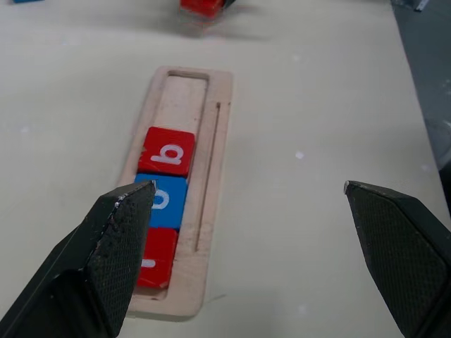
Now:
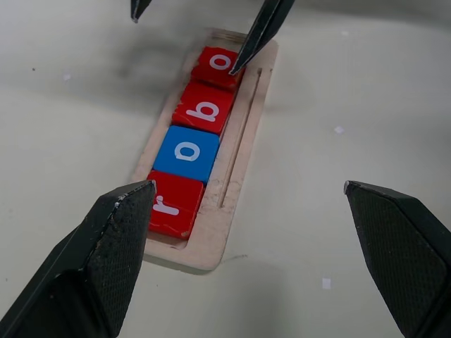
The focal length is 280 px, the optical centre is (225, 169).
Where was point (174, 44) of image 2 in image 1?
[131, 87]
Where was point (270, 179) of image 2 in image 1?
[240, 215]
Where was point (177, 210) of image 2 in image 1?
[153, 262]
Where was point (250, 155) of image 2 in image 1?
[218, 194]
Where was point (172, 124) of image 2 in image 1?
[138, 173]
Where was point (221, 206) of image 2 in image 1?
[196, 250]
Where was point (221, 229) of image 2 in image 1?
[199, 273]
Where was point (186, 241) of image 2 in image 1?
[165, 291]
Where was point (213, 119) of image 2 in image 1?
[178, 161]
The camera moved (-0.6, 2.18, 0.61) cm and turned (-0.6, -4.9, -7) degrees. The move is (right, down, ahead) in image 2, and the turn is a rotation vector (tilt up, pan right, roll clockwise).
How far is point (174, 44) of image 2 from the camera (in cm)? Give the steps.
Same point in image 1: (131, 87)
Lens distortion: small
Without the rotation = (131, 87) rotated by (0.6, 4.9, 7) degrees = (167, 77)
Disparity in y = 77 − 44 = 33 px
Pixels from centre = 77 − 169 = -92 px
Depth = (focal length × move down − pixels from centre × move ahead) ÷ disparity = (280 × 2.18 − (-92) × 0.61) ÷ 33 = (610.4 − (-56.12)) ÷ 33 = 666.52 ÷ 33 = 20.2 cm
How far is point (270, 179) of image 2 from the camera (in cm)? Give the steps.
Same point in image 1: (240, 215)
Lens distortion: small
Without the rotation = (240, 215) rotated by (0.6, 4.9, 7) degrees = (258, 215)
Disparity in y = 215 − 179 = 36 px
Pixels from centre = 215 − 169 = 46 px
Depth = (focal length × move down − pixels from centre × move ahead) ÷ disparity = (280 × 2.18 − 46 × 0.61) ÷ 36 = (610.4 − 28.06) ÷ 36 = 582.34 ÷ 36 = 16.2 cm
